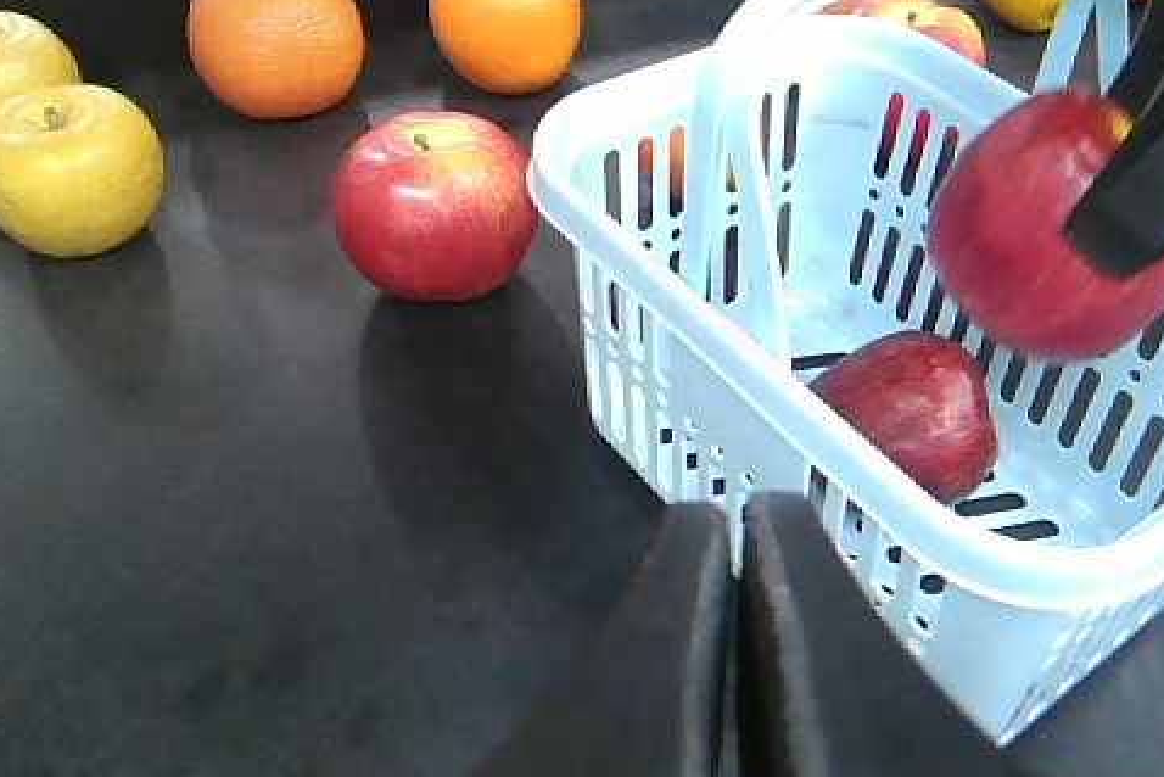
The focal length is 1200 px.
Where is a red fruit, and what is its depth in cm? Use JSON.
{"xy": [914, 390], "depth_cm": 46.8}
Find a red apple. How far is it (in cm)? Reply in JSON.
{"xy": [437, 217], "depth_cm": 54.1}
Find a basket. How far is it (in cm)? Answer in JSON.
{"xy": [1131, 473], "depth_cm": 51.3}
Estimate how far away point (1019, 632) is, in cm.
36.0
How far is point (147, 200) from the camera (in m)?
0.593
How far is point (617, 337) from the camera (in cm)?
45.1
